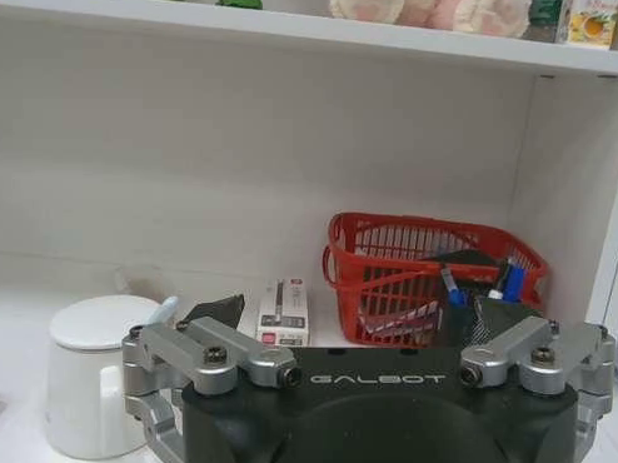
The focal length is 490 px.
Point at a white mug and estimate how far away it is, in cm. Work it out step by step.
Location: (88, 423)
Edges: (90, 458), (106, 297)
Size in the image = sqrt((106 - 90)^2 + (458 - 297)^2) = 162 px
True size: about 12.0 cm
Depth = focal length * true size / size in the image = 490 * 12.0 / 162 = 36.3 cm
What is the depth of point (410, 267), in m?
0.52
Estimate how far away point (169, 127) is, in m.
0.67
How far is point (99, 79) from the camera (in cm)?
65.5
